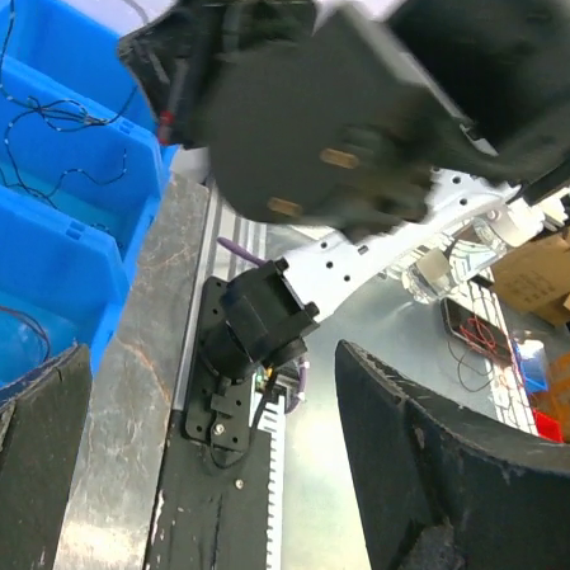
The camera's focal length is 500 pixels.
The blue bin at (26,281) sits 33.9 cm from the gripper's fingertips.
